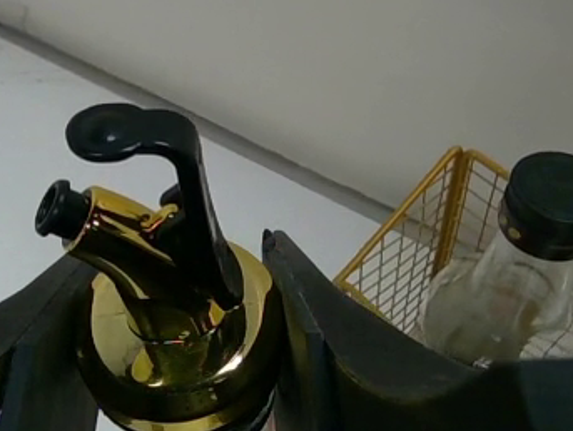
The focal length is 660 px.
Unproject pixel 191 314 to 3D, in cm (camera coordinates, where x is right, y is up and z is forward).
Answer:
(-1.5, -1.5, 10.4)

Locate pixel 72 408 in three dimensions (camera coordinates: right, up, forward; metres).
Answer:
(-0.033, -0.030, 0.102)

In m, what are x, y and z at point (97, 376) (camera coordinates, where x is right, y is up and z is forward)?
(-0.031, -0.026, 0.106)

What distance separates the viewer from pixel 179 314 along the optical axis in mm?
103

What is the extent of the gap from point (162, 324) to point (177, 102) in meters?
0.609

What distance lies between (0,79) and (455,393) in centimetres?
78.8

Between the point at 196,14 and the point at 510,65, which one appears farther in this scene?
the point at 196,14

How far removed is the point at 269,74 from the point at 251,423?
488mm

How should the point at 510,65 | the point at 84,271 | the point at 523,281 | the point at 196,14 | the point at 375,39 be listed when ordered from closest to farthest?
1. the point at 84,271
2. the point at 523,281
3. the point at 510,65
4. the point at 375,39
5. the point at 196,14

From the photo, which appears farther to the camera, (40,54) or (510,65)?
(40,54)

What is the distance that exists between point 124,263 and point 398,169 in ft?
1.593

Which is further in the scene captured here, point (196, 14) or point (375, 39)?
point (196, 14)

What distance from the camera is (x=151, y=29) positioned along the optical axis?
62.9 centimetres

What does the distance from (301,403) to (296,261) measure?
4.3 cm

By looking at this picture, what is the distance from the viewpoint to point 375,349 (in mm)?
85

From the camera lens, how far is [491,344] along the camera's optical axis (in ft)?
0.878

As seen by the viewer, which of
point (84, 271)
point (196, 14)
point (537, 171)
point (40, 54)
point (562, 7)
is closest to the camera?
point (84, 271)

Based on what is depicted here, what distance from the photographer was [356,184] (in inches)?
23.97

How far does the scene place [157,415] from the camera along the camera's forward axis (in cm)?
10.4

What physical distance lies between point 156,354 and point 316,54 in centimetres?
45.0

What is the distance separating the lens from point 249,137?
0.655 meters

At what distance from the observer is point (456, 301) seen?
277mm

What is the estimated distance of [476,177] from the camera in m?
0.316
